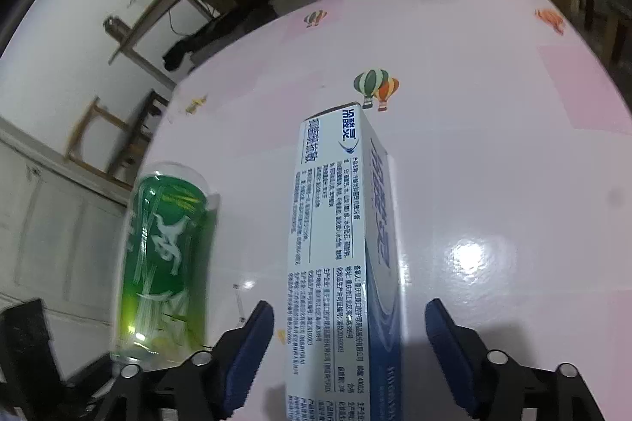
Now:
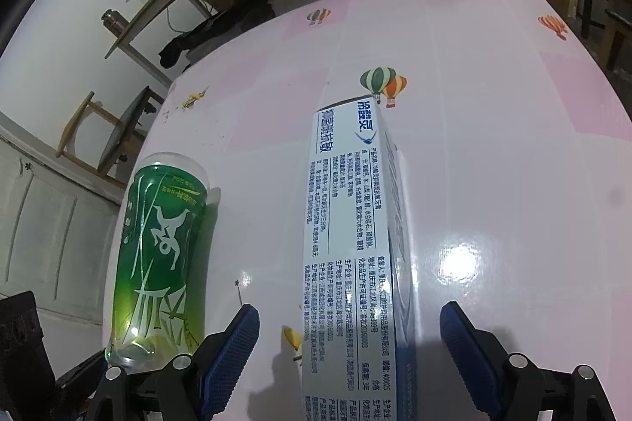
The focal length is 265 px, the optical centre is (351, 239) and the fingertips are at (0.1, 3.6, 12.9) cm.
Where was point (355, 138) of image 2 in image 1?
[339, 147]
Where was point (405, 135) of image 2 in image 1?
[395, 137]
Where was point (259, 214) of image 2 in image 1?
[256, 218]
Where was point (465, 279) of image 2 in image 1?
[455, 279]
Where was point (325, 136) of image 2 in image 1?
[311, 146]
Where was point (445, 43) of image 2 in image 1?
[438, 41]
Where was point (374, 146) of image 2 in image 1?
[356, 156]
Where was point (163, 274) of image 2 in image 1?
[164, 279]
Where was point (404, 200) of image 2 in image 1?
[392, 204]
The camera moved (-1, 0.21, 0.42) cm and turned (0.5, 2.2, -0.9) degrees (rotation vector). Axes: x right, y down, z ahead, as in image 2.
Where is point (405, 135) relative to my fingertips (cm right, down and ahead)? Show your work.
Match in image 1: (395, 137)
Lens distortion: small
Without the rotation = (395, 137) rotated by (-0.5, -2.2, 0.9) degrees = (386, 141)
Disparity in x = 386 - 405 = -19 px
Pixels from centre = 386 - 351 = 35 px
Depth = (focal length * move right - pixels from centre * move ahead) / disparity = (265 * (-1) - 35 * 0.42) / (-19) = (-265 - 14.7) / (-19) = -279.7 / (-19) = 14.7 cm
Right of the camera ~ 3.2 cm
Down from the camera ~ -6.2 cm
From the fingertips = (right, down, depth) - fingertips = (3.2, -6.2, 14.7) - (0.1, 3.6, 12.9) = (3.1, -9.8, 1.8) cm
Between the fingers? no
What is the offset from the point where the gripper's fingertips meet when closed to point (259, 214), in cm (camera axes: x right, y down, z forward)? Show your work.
Match in image 1: (256, 218)
Lens distortion: small
Without the rotation = (256, 218) rotated by (-0.5, -2.2, 0.9) degrees = (245, 218)
Disparity in x = 245 - 259 = -14 px
Pixels from centre = 245 - 351 = -106 px
Depth = (focal length * move right - pixels from centre * move ahead) / disparity = (265 * (-1) - (-106) * 0.42) / (-14) = (-265 - (-44.52)) / (-14) = -220.48 / (-14) = 15.7 cm
Right of the camera ~ -5.7 cm
Down from the camera ~ -1.5 cm
From the fingertips = (right, down, depth) - fingertips = (-5.7, -1.5, 15.7) - (0.1, 3.6, 12.9) = (-5.8, -5.1, 2.8) cm
Between the fingers? no
